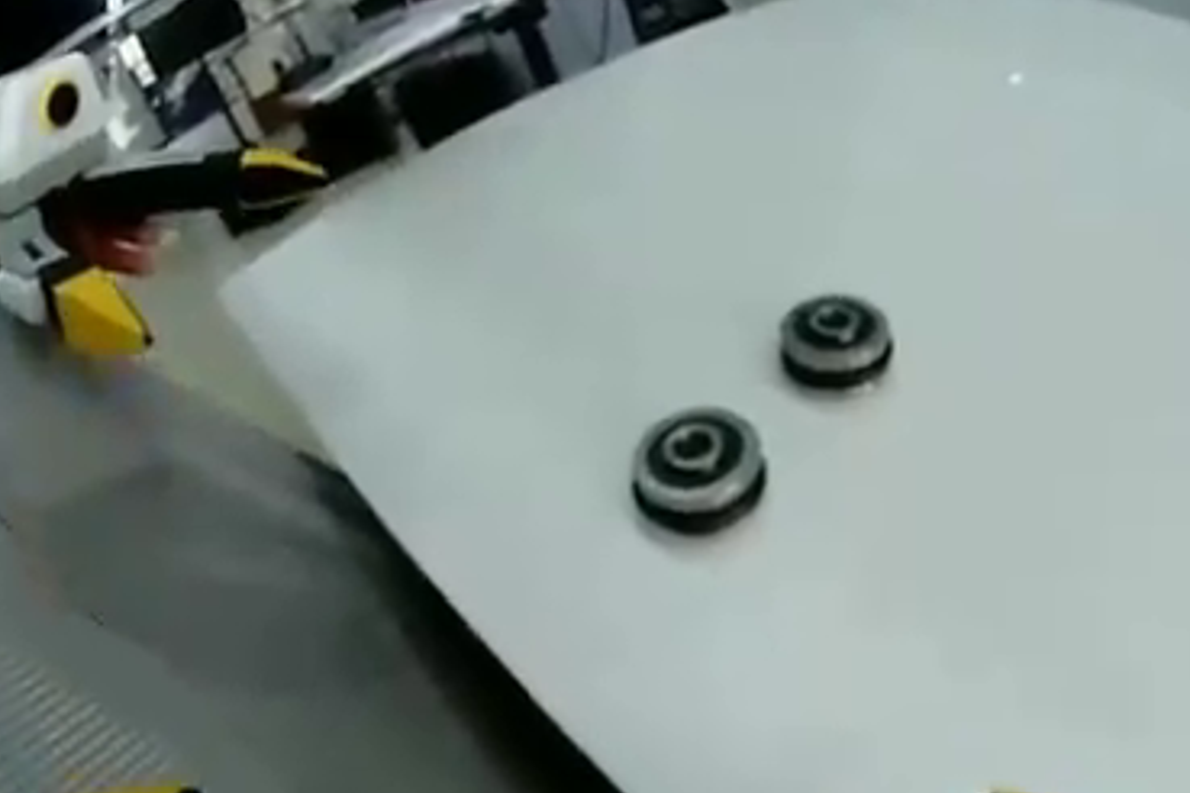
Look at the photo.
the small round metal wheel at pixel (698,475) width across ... 4.0 cm
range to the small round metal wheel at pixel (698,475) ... 20.5 cm
